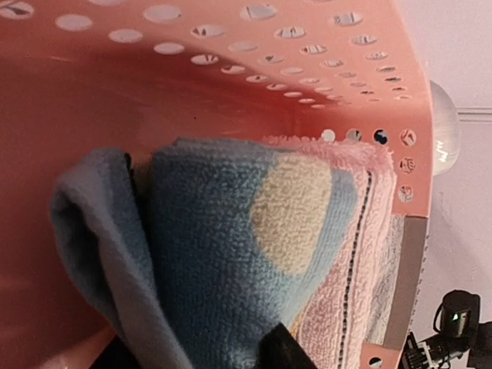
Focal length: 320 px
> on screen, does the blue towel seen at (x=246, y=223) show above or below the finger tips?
above
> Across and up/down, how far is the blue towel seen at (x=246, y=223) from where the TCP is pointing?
1.0 centimetres right, 4.6 centimetres up
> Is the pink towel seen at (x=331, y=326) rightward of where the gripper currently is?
yes
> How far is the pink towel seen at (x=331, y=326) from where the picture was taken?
~11.2 centimetres
